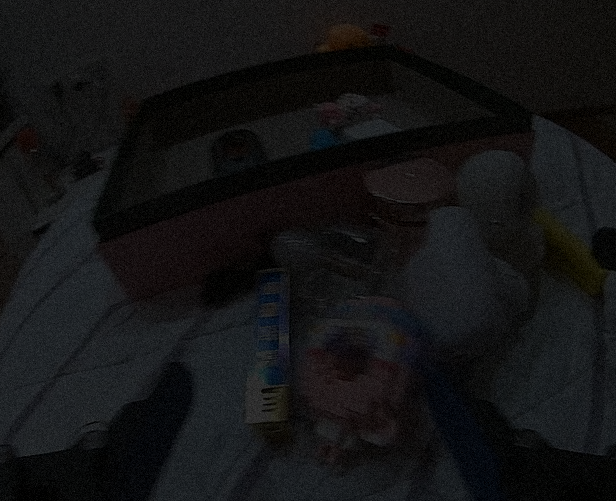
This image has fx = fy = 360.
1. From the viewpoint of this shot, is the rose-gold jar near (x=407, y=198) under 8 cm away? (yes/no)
No.
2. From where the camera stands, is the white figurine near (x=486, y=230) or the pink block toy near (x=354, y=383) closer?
pink block toy
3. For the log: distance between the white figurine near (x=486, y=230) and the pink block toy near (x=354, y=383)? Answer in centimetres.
8.8
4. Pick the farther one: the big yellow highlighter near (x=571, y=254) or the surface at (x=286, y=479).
big yellow highlighter near (x=571, y=254)
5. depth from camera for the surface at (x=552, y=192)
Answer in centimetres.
21.6
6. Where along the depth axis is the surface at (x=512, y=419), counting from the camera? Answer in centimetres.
11.7
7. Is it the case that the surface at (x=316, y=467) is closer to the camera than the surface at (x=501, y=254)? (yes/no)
Yes.
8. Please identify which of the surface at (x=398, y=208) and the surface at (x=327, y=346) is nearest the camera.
surface at (x=327, y=346)
